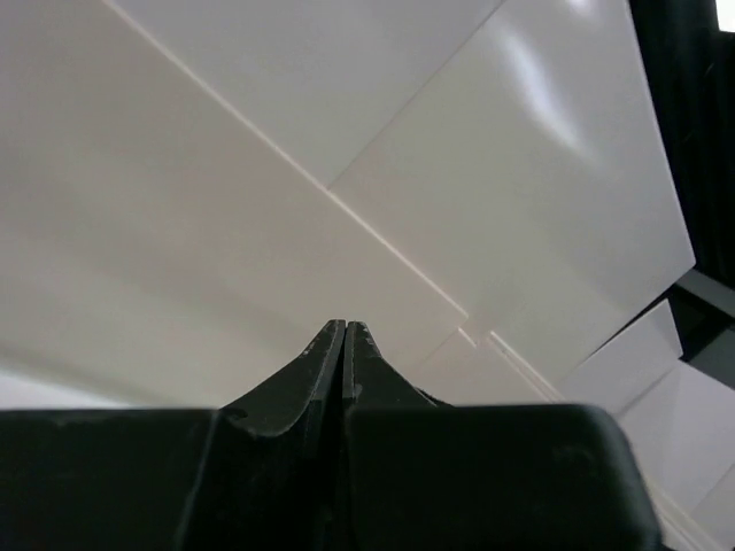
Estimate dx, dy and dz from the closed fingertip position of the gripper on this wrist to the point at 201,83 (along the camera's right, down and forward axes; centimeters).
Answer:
(-21.4, -29.3, 46.7)

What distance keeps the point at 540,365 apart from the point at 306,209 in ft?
3.325

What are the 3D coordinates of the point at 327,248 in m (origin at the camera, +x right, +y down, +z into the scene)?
(-0.059, -0.063, 0.848)

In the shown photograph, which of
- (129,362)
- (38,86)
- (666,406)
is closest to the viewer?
(38,86)

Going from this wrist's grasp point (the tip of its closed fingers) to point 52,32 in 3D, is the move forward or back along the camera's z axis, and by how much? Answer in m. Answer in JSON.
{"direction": "forward", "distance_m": 0.372}

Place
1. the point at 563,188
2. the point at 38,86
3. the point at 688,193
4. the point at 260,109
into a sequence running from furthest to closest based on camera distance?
the point at 688,193 > the point at 563,188 > the point at 260,109 > the point at 38,86

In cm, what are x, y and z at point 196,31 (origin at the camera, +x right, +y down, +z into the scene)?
(-21.3, -33.0, 58.4)

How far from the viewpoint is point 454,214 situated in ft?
3.053

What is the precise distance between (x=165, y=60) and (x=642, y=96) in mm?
950

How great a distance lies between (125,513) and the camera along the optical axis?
0.094 ft

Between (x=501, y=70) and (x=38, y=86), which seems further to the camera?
(x=501, y=70)

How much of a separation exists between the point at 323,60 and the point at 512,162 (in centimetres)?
45.4

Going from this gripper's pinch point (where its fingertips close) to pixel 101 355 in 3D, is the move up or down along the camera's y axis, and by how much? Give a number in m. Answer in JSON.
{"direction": "down", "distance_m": 0.113}

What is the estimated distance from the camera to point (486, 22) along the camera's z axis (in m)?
0.731

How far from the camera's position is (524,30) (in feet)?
2.509

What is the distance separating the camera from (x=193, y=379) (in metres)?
0.898

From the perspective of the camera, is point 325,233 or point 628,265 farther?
point 628,265

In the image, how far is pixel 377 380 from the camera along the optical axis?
0.300ft

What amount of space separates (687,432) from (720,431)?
0.105m

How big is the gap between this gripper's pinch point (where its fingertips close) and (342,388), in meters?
0.060

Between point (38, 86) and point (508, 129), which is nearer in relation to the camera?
point (38, 86)

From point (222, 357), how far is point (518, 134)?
737 millimetres

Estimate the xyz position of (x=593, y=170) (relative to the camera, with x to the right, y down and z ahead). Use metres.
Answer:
(0.541, -0.258, 1.026)

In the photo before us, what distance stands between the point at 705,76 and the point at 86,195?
2.412 metres

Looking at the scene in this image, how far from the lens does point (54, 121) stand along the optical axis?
1.860ft

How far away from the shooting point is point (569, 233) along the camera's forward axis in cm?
111.7

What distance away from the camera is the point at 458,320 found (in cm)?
112.9
